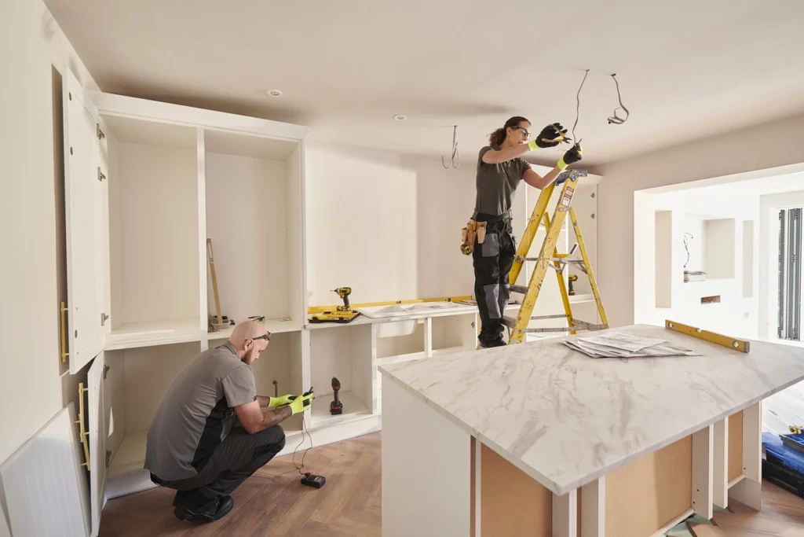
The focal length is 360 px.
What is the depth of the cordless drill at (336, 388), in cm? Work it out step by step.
Edge pixels: (336, 377), (334, 415)
Real size ≈ 28.7 cm
Size in pixels = √((336 − 334)² + (415 − 377)²) = 38 px
Distance from the camera = focal length × real size ÷ size in pixels = 360 × 28.7 ÷ 38 = 271.9 cm
